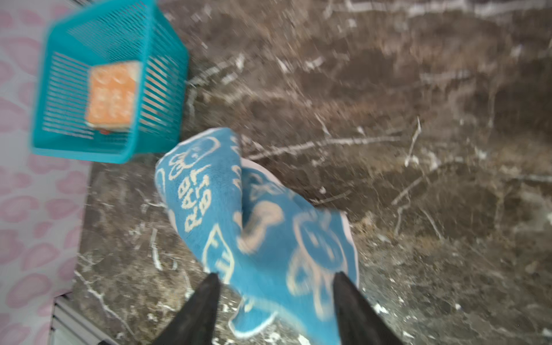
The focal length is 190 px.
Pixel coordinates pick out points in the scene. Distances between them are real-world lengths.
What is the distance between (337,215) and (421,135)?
0.13 m

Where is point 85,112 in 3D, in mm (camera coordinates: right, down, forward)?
(-459, -137, 467)

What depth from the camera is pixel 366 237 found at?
24.5 cm

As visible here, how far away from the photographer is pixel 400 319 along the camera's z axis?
0.22m

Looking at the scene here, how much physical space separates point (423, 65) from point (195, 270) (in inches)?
17.45

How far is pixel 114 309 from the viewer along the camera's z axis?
421 millimetres

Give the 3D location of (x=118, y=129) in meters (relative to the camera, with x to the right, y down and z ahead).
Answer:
(-0.348, -0.091, 0.430)

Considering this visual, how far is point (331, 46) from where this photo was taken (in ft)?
0.92

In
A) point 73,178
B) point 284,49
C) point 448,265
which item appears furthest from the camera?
point 73,178

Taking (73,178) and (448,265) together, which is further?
(73,178)

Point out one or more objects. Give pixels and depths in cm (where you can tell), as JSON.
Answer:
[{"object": "blue towel", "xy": [253, 223]}, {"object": "teal basket", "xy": [117, 39], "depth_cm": 40.2}]

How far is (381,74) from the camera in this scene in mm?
251

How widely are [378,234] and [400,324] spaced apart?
9.6 cm

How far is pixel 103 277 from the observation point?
444mm

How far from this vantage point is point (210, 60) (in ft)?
1.21

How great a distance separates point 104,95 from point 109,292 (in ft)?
1.35

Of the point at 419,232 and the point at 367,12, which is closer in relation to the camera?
the point at 419,232

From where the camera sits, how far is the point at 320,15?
0.952 ft
